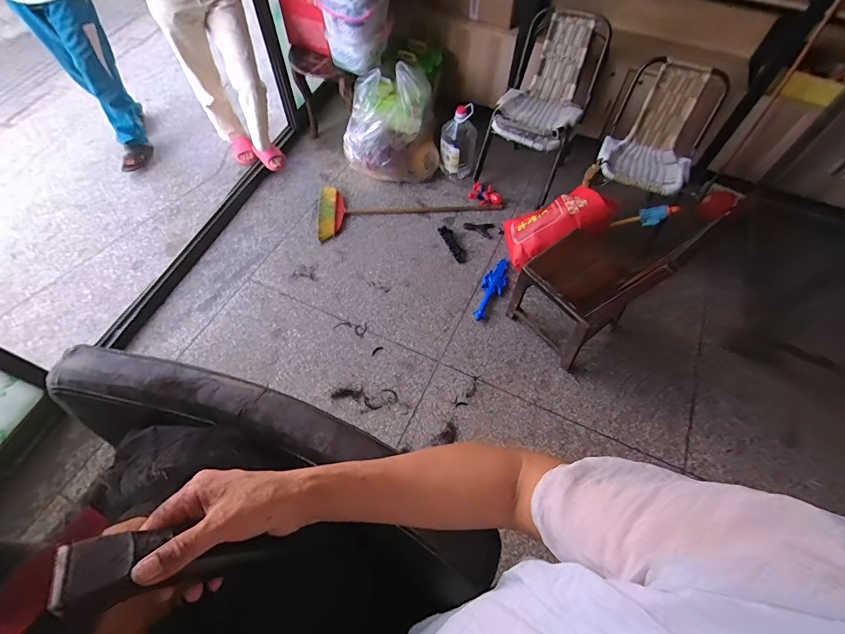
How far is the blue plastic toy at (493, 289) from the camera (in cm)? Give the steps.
Edge pixels: (503, 258), (482, 321)
Actual size ≈ 27.4 cm
Size in pixels = √((503 - 482)² + (321 - 258)²) = 66 px
Focal length ≈ 400 px
Distance = focal length · actual size / size in pixels = 400 · 27.4 / 66 = 166.1 cm
